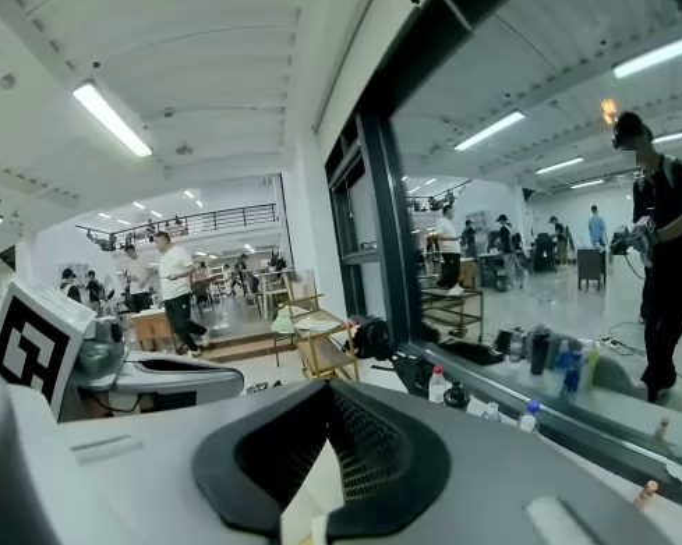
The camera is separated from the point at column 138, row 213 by 3610mm.
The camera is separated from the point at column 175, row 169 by 2533mm.
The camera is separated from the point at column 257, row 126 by 2215mm.
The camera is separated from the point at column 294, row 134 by 2174mm.
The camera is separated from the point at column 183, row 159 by 2392mm.
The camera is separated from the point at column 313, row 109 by 1783mm.
